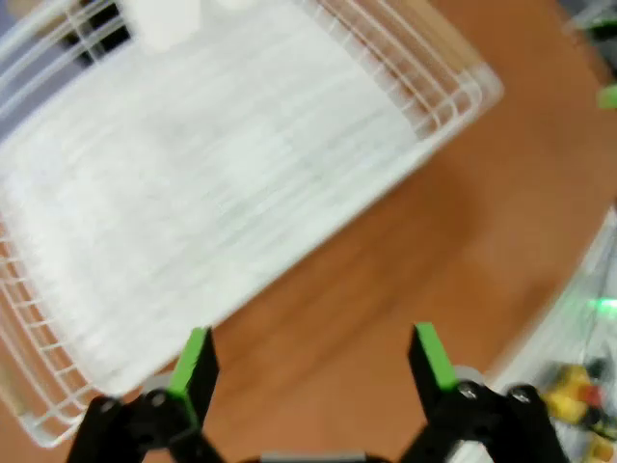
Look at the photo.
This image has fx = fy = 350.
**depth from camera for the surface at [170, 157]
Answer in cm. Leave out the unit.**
33.3

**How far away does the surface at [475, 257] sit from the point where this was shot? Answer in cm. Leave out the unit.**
37.4

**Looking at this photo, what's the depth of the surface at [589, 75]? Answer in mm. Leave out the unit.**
476

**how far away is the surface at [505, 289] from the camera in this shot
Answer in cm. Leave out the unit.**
37.7

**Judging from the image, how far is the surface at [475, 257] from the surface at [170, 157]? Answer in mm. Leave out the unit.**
354

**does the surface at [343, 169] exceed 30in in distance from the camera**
nope

